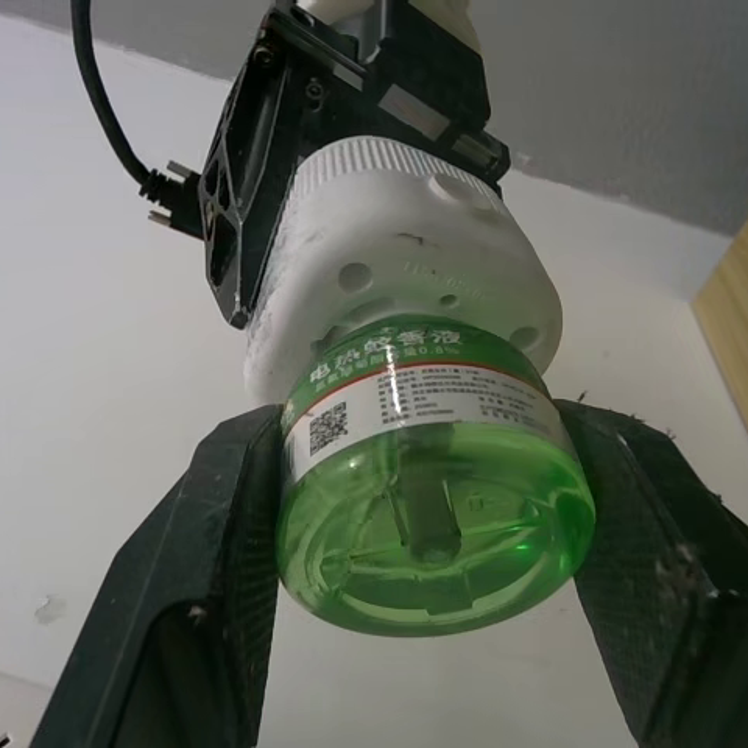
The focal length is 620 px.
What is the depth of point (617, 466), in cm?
7.3
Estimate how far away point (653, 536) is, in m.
0.065
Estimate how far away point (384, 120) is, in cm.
13.7
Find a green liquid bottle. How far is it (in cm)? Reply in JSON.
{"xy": [437, 518], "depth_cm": 7.6}
